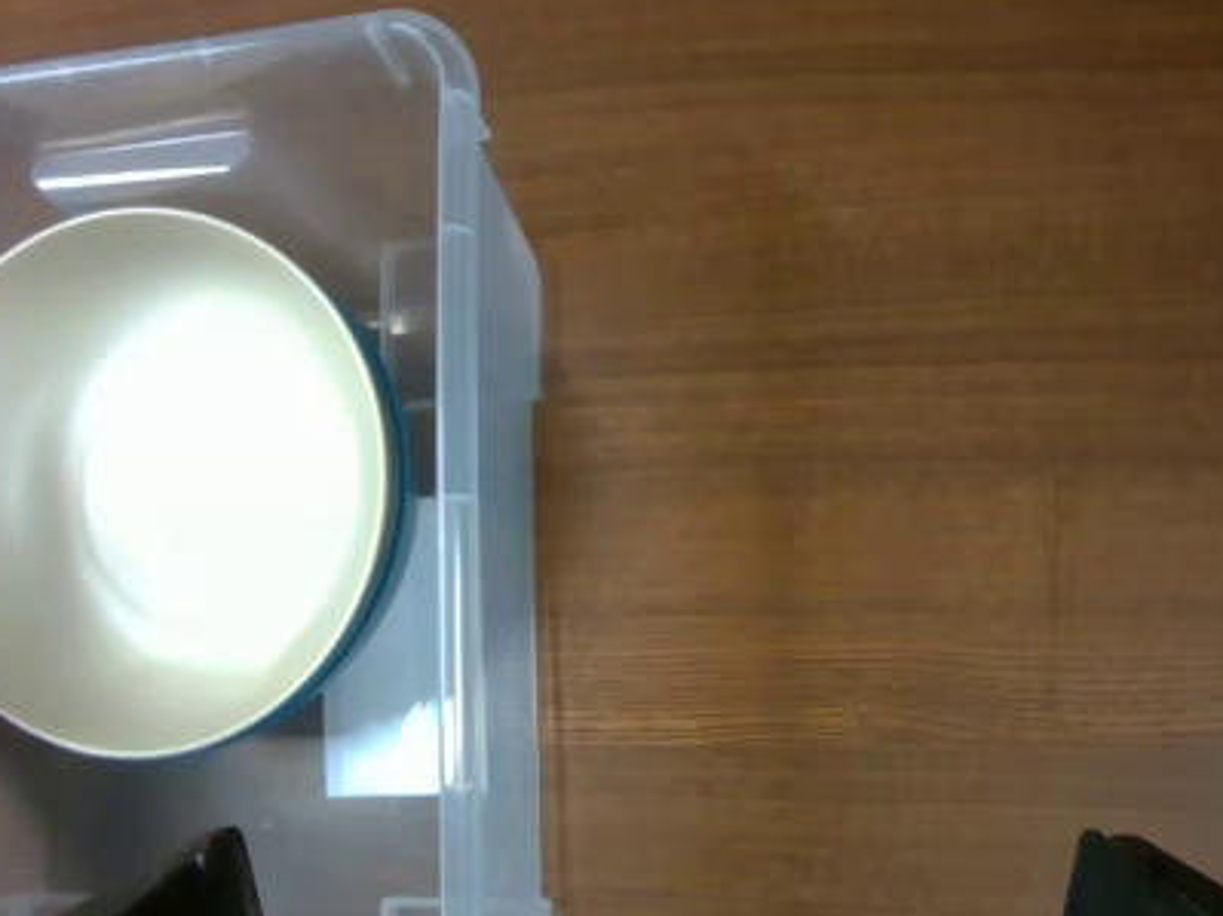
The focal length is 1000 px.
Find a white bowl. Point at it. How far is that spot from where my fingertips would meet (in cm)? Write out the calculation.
Where the fingertips would meet: at (684, 880), depth ≈ 9.5 cm
White bowl: at (148, 461), depth ≈ 40.2 cm
Forward = object depth − fingertip depth = 40.2 − 9.5 = 30.7 cm
Right of the fingertips ≈ -21.8 cm
Down from the fingertips ≈ -5.7 cm
Total distance = √(forward² + right² + down²) = √(30.7² + (-21.8)² + (-5.7)²) = 38.1 cm
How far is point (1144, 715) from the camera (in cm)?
37.1
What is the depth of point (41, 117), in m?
0.336
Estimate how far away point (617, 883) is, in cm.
39.1
